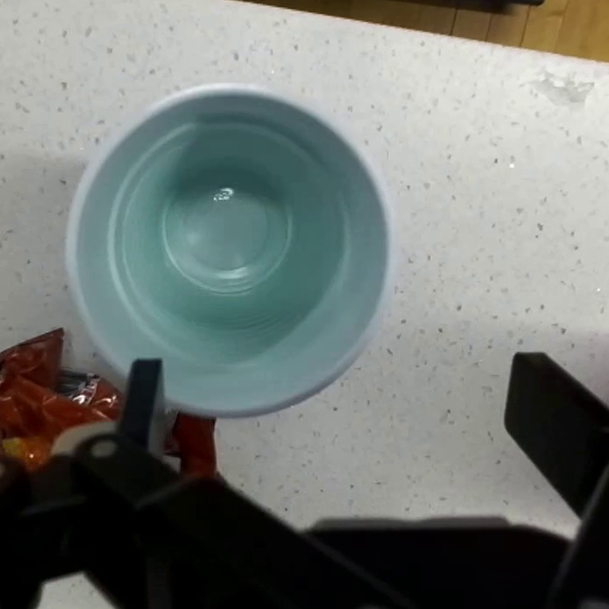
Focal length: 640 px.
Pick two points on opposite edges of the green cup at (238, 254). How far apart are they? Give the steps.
Actual span ≈ 9.5 cm
Edges: (96, 157), (366, 342)
Span in pixels = √((366 - 96)² + (342 - 157)²) = 327 px
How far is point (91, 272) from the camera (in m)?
0.20
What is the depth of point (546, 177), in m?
0.30
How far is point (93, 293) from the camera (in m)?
0.20
